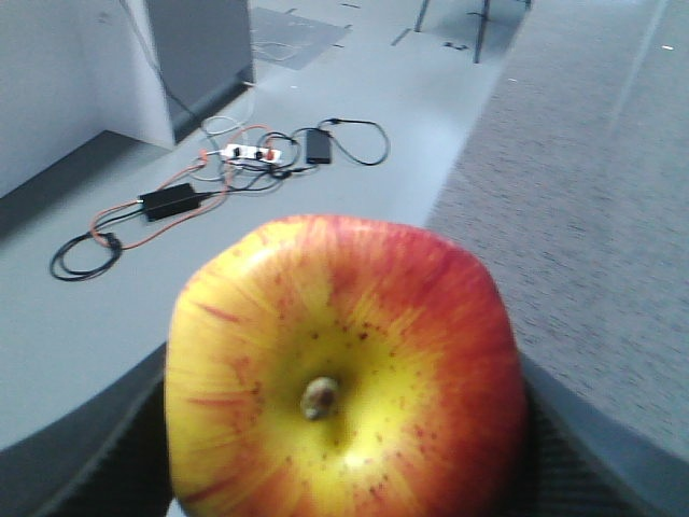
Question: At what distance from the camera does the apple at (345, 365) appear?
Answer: The camera is 94 mm from the apple at (345, 365).

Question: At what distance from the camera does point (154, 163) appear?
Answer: The camera is 1965 mm from point (154, 163).

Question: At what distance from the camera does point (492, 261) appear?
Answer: The camera is 453 mm from point (492, 261).

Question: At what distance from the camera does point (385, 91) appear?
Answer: The camera is 2495 mm from point (385, 91).

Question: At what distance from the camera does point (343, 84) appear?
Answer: The camera is 2514 mm from point (343, 84).

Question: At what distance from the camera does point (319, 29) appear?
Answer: The camera is 2980 mm from point (319, 29).

